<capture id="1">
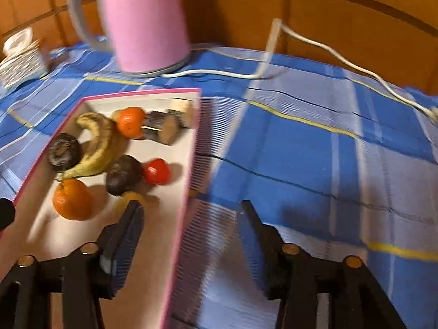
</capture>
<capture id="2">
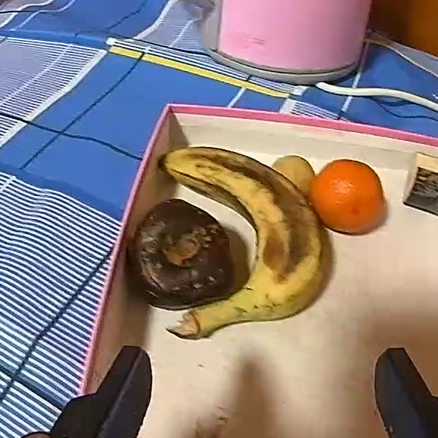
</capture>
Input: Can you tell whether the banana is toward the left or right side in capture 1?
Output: Left
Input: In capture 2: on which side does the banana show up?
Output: Right
